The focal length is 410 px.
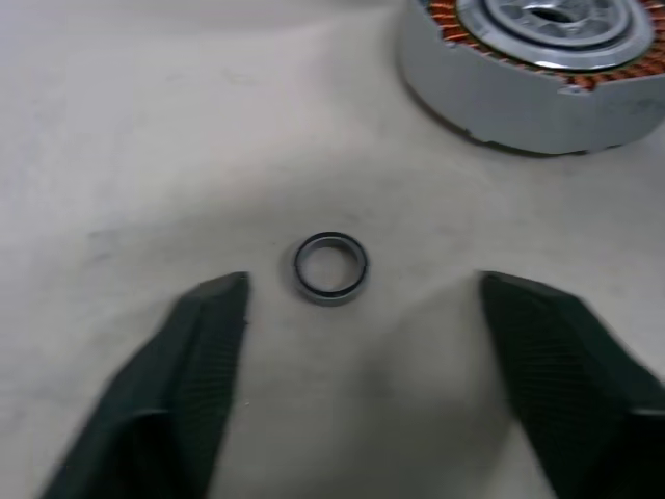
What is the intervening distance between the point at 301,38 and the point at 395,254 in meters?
0.102

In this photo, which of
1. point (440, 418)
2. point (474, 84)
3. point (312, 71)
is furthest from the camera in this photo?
point (312, 71)

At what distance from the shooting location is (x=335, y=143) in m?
0.130

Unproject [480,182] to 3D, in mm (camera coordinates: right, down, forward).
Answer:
(45, -20, 121)

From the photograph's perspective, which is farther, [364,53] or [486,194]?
[364,53]

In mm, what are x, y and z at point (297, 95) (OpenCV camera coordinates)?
(-11, -54, 142)

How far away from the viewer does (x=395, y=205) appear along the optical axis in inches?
4.59

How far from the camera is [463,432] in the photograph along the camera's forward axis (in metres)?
0.085

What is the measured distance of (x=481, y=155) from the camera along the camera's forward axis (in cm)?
12.7

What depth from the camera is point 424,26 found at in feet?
0.396

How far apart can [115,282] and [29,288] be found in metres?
0.022

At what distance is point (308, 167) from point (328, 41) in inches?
2.62

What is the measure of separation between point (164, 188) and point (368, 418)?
8.5cm

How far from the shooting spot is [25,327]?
9.8cm

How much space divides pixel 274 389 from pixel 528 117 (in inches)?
3.89

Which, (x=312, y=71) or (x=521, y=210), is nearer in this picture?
(x=521, y=210)

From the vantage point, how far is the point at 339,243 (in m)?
0.109

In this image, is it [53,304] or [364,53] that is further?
[364,53]

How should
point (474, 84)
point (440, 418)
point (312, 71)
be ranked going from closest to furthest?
point (440, 418) → point (474, 84) → point (312, 71)

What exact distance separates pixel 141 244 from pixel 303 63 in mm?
89

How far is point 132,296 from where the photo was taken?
0.334 ft

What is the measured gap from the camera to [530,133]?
0.117 metres

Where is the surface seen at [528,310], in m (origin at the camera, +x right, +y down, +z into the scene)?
(0.040, 0.012, 0.083)
